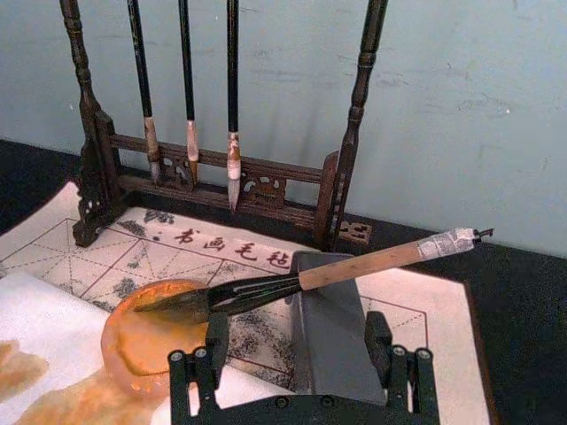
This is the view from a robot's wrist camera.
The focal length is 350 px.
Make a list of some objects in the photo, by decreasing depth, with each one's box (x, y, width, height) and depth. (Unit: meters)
- dark wooden brush rack: [60, 0, 327, 251], 0.376 m
- calligraphy felt mat: [0, 183, 488, 240], 0.375 m
- wooden handle paint brush: [128, 0, 32, 184], 0.330 m
- wooden handle paint brush: [179, 0, 19, 184], 0.316 m
- wooden handle paint brush: [227, 0, 14, 212], 0.308 m
- orange paint dish: [101, 280, 107, 118], 0.257 m
- wooden handle paint brush: [136, 228, 357, 95], 0.244 m
- gray rectangular block: [291, 251, 95, 155], 0.204 m

